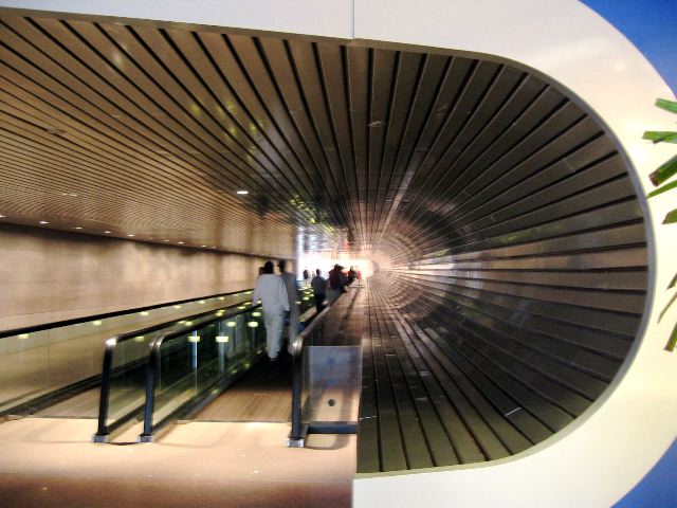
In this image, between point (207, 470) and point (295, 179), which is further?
point (295, 179)

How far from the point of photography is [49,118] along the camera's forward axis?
5219 mm

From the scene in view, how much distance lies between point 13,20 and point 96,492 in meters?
3.09

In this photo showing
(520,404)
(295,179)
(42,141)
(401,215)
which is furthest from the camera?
(401,215)

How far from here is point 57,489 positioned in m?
4.03

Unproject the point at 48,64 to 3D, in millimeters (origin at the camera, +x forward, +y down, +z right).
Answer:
(3943, -1317, -2014)

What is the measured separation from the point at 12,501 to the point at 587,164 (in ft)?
15.1

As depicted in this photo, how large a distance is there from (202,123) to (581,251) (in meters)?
3.62

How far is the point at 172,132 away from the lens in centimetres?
579

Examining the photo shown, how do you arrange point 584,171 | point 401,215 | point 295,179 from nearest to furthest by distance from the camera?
point 584,171
point 295,179
point 401,215

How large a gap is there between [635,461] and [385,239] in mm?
19836

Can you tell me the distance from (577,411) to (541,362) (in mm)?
1255

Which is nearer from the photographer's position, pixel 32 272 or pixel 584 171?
pixel 584 171

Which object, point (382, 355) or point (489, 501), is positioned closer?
point (489, 501)

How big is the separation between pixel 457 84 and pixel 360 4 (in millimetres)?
1453

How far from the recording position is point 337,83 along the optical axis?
14.5ft

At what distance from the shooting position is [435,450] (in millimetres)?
4375

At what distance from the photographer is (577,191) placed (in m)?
4.52

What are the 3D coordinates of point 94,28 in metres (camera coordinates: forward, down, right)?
(3.36, -1.34, -1.44)

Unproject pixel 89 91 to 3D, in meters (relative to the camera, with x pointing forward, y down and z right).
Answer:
(4.53, -1.29, -1.98)

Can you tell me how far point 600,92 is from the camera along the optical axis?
3141 mm

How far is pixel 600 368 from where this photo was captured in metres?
3.99

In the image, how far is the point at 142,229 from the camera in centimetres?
1609
